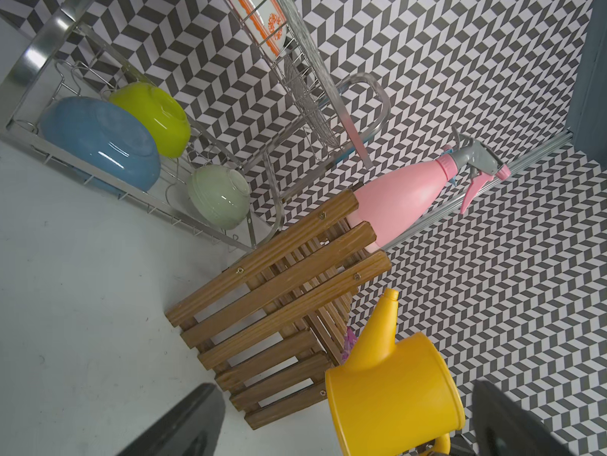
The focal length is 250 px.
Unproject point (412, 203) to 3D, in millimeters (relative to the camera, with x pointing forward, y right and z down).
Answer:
(322, 143, -29)

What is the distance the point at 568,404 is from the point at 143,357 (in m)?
0.884

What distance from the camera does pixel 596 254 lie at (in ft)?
2.026

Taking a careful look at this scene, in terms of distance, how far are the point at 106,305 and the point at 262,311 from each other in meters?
0.179

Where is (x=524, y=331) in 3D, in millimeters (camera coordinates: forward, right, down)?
(635, 611, 267)

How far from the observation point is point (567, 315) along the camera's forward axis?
59.8 cm

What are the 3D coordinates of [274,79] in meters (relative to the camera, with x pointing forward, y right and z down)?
(0.547, -0.054, -0.282)

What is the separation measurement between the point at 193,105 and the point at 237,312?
41.8 centimetres

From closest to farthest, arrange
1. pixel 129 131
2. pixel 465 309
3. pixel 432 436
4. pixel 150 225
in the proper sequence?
1. pixel 432 436
2. pixel 129 131
3. pixel 150 225
4. pixel 465 309

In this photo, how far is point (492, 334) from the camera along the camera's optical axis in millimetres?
676

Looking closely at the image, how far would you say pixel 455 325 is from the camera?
74.5 centimetres

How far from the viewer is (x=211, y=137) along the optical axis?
55.2cm

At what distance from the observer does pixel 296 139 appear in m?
0.644

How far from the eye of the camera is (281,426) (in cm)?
42.5

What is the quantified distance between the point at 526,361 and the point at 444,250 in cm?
37.2

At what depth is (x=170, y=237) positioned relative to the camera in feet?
1.462

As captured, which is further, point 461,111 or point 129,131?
point 461,111

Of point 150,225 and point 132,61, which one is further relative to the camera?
point 132,61

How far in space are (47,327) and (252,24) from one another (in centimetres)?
36.3

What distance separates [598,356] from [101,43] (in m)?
1.144

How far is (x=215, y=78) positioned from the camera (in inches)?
20.60

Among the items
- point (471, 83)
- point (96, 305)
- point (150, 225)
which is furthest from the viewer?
point (471, 83)

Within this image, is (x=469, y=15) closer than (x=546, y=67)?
Yes
